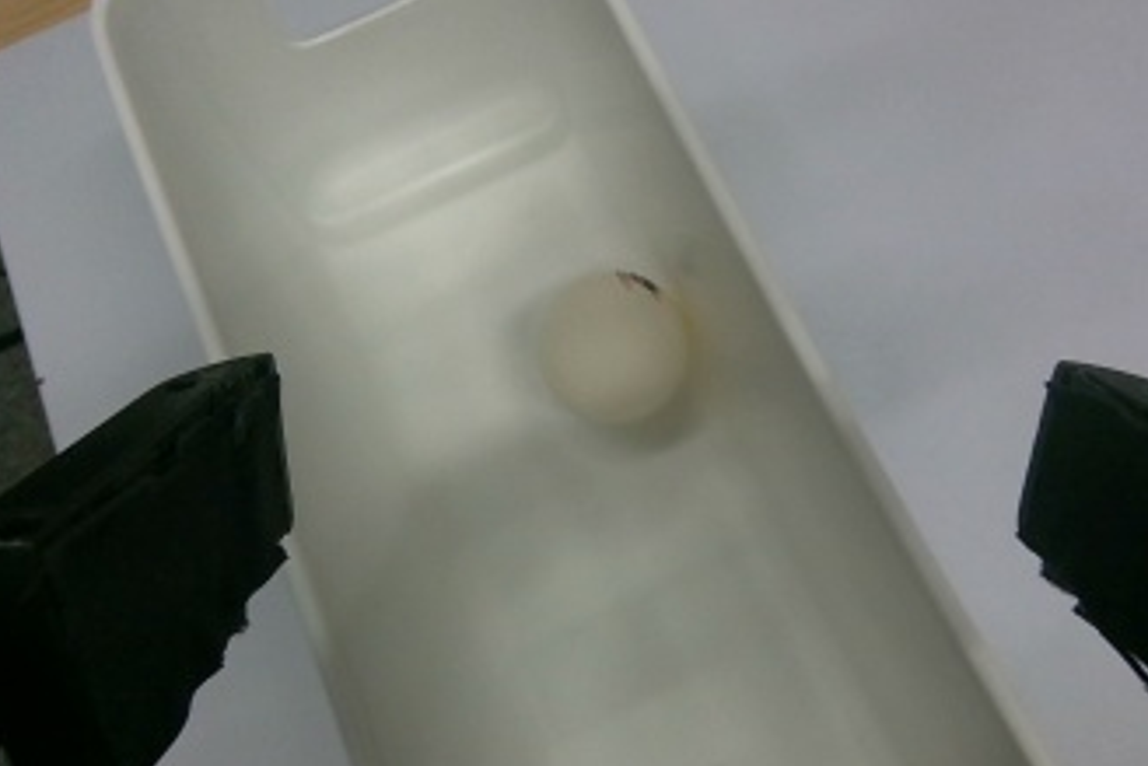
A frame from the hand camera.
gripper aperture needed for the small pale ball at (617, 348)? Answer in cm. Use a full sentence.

The span of the small pale ball at (617, 348) from edge to edge is 4.5cm.

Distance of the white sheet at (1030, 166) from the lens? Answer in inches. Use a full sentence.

The estimated depth of the white sheet at (1030, 166) from the camera is 8.9in.

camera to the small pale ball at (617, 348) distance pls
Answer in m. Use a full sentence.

The depth of the small pale ball at (617, 348) is 0.219m.

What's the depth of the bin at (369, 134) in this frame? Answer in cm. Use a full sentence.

The depth of the bin at (369, 134) is 23.0cm.

